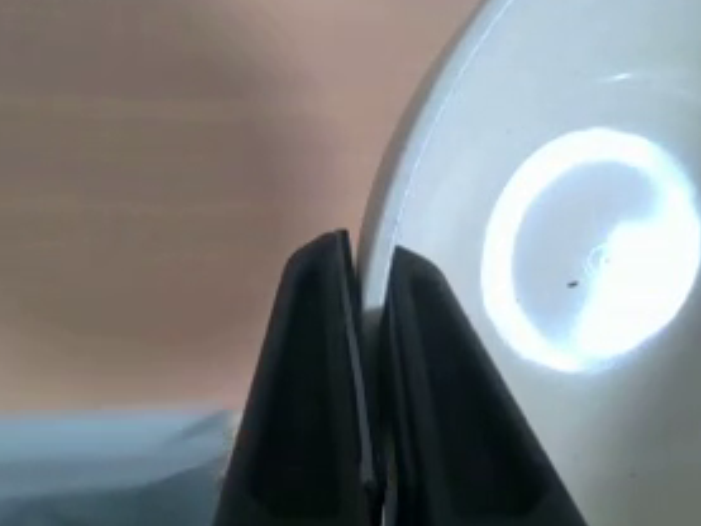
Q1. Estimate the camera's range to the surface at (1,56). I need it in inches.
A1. 10.3

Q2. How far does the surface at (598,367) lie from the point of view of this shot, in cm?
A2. 19.8

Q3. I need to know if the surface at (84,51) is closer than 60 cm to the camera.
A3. Yes.

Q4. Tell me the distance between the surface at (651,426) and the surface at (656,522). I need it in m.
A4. 0.022

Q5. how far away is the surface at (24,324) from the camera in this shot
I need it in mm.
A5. 249

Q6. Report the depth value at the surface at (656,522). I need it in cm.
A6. 18.9

